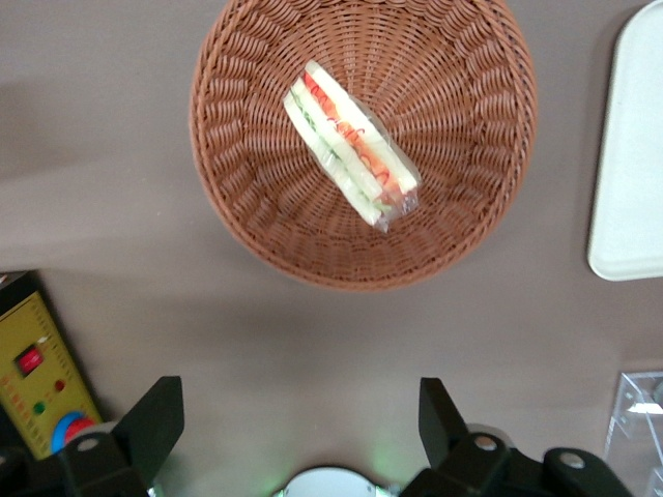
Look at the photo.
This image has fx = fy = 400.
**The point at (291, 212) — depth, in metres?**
Along the camera's viewing axis, the point at (291, 212) is 0.418 metres out.

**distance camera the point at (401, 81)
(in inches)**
The estimated depth of the point at (401, 81) from the camera is 14.1 inches.

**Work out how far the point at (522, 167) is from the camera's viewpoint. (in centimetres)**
The distance between the lens and the point at (522, 167) is 34.4 centimetres.

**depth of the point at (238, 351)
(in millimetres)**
The estimated depth of the point at (238, 351) from the camera is 515 millimetres.

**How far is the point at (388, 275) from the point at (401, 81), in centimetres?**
In the real scene, the point at (388, 275) and the point at (401, 81) are separated by 18.3 centimetres, point to point.

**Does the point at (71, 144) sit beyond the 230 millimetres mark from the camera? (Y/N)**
Y

